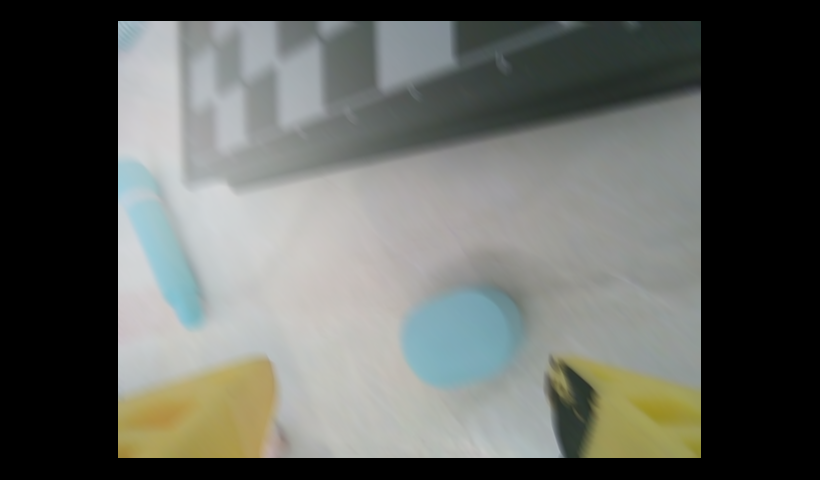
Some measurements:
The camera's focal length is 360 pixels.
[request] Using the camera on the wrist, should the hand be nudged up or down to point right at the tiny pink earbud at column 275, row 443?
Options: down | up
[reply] down
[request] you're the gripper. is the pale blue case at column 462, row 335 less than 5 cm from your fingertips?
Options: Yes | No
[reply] No
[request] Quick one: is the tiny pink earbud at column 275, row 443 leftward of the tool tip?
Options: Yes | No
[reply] Yes
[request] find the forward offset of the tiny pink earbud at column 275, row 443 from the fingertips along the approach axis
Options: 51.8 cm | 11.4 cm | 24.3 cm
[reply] 11.4 cm
